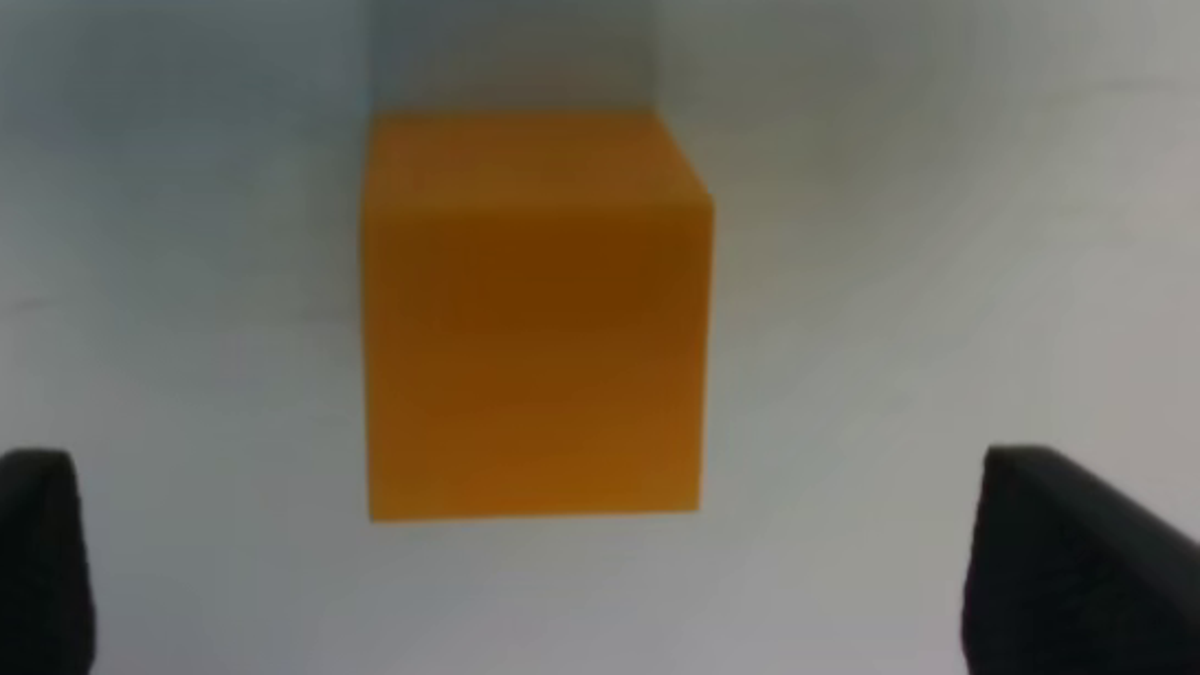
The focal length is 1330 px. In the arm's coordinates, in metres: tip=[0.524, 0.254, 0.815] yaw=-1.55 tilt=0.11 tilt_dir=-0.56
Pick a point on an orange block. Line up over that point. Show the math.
Orange block: at (537, 245)
Where the gripper would land: (518, 333)
Error right in the picture ~ 0.002 m
Error up in the picture ~ 0.011 m
Picture right, in the arm's axes = (cos(yaw), sin(yaw)) = (cos(-1.55), sin(-1.55)) = (0.021, -1.000)
Picture up, in the arm's axes = (-sin(yaw), cos(yaw)) = (1.000, 0.021)
Move = error right * picture right + error up * picture up = 0.002 * (0.021, -1.000) + 0.011 * (1.000, 0.021) = (0.011, -0.002) m
Goal = tip + move = (0.524, 0.254) + (0.011, -0.002) = (0.535, 0.252) m
Length of the move = sqrt(0.011**2 + (-0.002)**2) = 0.011 m
Already lined up (within 0.02 m)? 0.011 < 0.02, so yes
